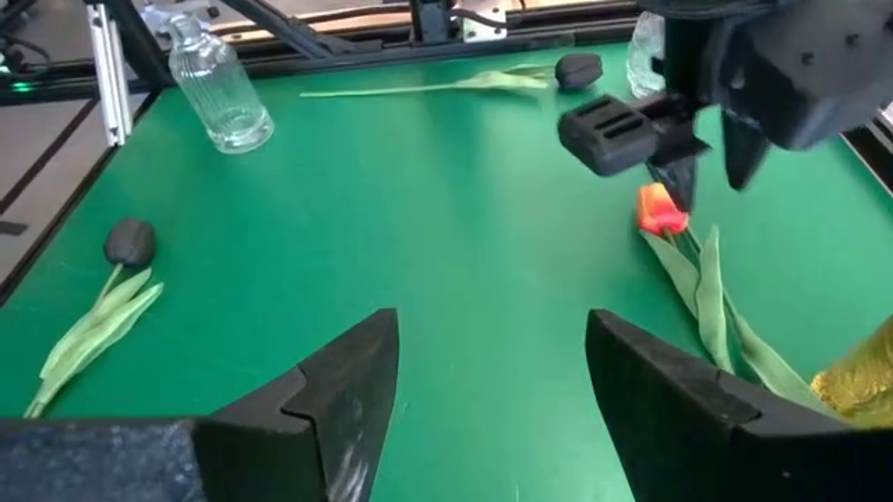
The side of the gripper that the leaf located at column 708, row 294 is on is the right.
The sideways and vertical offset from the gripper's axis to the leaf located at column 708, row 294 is 16 cm right and 8 cm down.
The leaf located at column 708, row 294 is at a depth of 30 cm.
